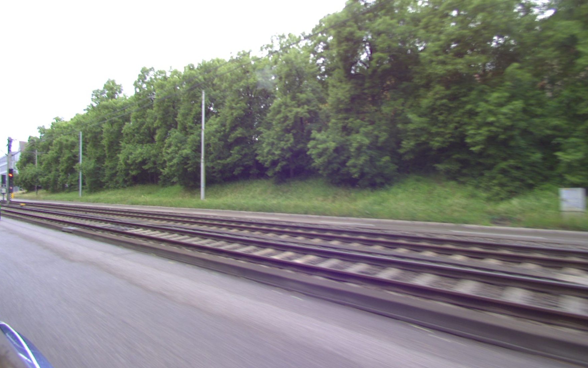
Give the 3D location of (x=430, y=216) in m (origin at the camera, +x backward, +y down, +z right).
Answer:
(-17.58, 1.64, 7.17)

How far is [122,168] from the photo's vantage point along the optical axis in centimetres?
4853

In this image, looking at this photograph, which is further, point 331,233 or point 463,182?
point 463,182

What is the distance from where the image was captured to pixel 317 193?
25710 mm

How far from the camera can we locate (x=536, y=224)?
14642 millimetres

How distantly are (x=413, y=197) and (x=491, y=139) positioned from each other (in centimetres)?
518

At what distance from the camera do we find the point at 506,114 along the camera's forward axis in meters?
17.1

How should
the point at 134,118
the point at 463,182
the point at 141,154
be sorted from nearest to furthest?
the point at 463,182 → the point at 141,154 → the point at 134,118

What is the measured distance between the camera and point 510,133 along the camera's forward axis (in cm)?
1719

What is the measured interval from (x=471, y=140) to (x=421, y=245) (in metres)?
11.7

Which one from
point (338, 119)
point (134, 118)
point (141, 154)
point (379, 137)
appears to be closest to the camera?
point (379, 137)

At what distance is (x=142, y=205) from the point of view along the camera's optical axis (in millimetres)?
38026

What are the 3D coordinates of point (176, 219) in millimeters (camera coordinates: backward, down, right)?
(-18069, 1891, -6399)

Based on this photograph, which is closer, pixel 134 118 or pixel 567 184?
pixel 567 184

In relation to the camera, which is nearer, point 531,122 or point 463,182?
point 531,122

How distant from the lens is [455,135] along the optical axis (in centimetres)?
2020

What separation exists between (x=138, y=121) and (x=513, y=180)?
44.9m

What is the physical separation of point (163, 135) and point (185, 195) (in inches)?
386

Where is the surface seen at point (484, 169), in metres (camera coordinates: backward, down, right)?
(-19.05, -0.77, 10.82)

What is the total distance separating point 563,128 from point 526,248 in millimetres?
11908

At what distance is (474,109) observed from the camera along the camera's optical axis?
18.7m

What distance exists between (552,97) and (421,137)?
686cm

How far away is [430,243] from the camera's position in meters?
9.37
